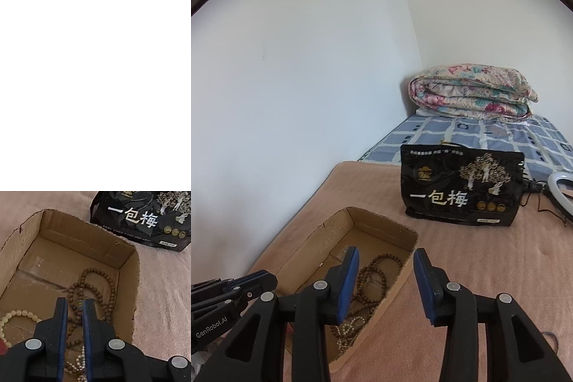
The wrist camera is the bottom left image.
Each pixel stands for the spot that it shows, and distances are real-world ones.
- distance pixel [130, 354] and pixel [3, 319]
Reply in plain English.
- Pixel [130, 354] and pixel [3, 319] sit about 203 mm from each other.
- camera to pixel [136, 245] distance pls
Reply in plain English.
- Along the camera's viewing axis, pixel [136, 245] is 417 mm out.
- distance from camera to the black snack bag at [149, 213]? Reply in plain English.
- Along the camera's viewing axis, the black snack bag at [149, 213] is 381 mm out.
